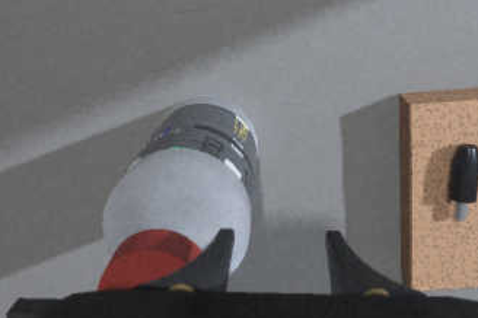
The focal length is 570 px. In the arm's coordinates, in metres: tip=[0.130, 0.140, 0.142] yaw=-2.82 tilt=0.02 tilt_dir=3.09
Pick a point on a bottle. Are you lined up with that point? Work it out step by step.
Bottle: at (181, 193)
Where the gripper would land: (277, 111)
Error right in the picture ≈ -0.030 m
Error up in the picture ≈ 0.001 m
Picture right, in the arm's axes = (cos(yaw), sin(yaw)) = (cos(-2.82), sin(-2.82)) = (-0.949, -0.316)
Picture up, in the arm's axes = (-sin(yaw), cos(yaw)) = (0.316, -0.949)
Move = error right · picture right + error up · picture up = -0.030 · (-0.949, -0.316) + 0.001 · (0.316, -0.949) = (0.029, 0.009) m
Goal = tip + move = (0.130, 0.140) + (0.029, 0.009) = (0.159, 0.149) m
Length of the move = √(0.029² + 0.009²) = 0.030 m
Lined up (within 0.02 m)? 0.030 ≥ 0.02, so no
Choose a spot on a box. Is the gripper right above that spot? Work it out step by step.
Box: at (427, 187)
Where the gripper would land: (277, 111)
Error right in the picture ≈ 0.072 m
Error up in the picture ≈ -0.030 m
Picture right, in the arm's axes = (cos(yaw), sin(yaw)) = (cos(-2.82), sin(-2.82)) = (-0.949, -0.316)
Picture up, in the arm's axes = (-sin(yaw), cos(yaw)) = (0.316, -0.949)
Move = error right · picture right + error up · picture up = 0.072 · (-0.949, -0.316) + (-0.030) · (0.316, -0.949) = (-0.078, 0.006) m
Goal = tip + move = (0.130, 0.140) + (-0.078, 0.006) = (0.052, 0.146) m
Length of the move = √((-0.078)² + 0.006²) = 0.078 m
Lined up (within 0.02 m)? 0.078 ≥ 0.02, so no
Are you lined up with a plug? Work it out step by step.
Plug: at (465, 178)
Where the gripper would land: (277, 111)
Error right in the picture ≈ 0.085 m
Error up in the picture ≈ -0.021 m
Picture right, in the arm's axes = (cos(yaw), sin(yaw)) = (cos(-2.82), sin(-2.82)) = (-0.949, -0.316)
Picture up, in the arm's axes = (-sin(yaw), cos(yaw)) = (0.316, -0.949)
Move = error right · picture right + error up · picture up = 0.085 · (-0.949, -0.316) + (-0.021) · (0.316, -0.949) = (-0.087, -0.007) m
Goal = tip + move = (0.130, 0.140) + (-0.087, -0.007) = (0.043, 0.133) m
Length of the move = √((-0.087)² + (-0.007)²) = 0.087 m
Lined up (within 0.02 m)? 0.087 ≥ 0.02, so no
